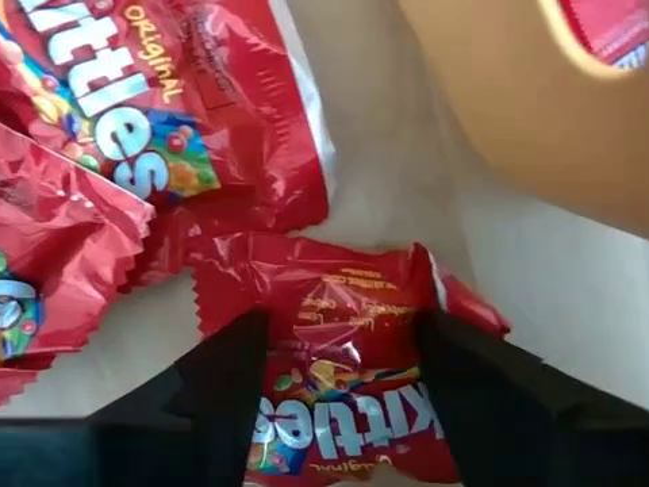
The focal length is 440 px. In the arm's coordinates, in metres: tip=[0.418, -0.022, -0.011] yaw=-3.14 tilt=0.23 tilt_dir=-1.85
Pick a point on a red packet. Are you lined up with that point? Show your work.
Red packet: at (348, 417)
Where the gripper would land: (343, 320)
Gap right in the image ~ -0.002 m
Gap up in the image ~ -0.015 m
Image right, in the arm's axes = (cos(yaw), sin(yaw)) = (cos(-3.14), sin(-3.14)) = (-1.000, -0.002)
Image up, in the arm's axes = (-sin(yaw), cos(yaw)) = (0.002, -1.000)
Move = gap right * image right + gap up * image up = -0.002 * (-1.000, -0.002) + (-0.015) * (0.002, -1.000) = (0.002, 0.015) m
Goal = tip + move = (0.418, -0.022) + (0.002, 0.015) = (0.420, -0.007) m
Distance to move = sqrt(0.002**2 + 0.015**2) = 0.015 m
Lined up (within 0.02 m)? 0.015 < 0.02, so yes
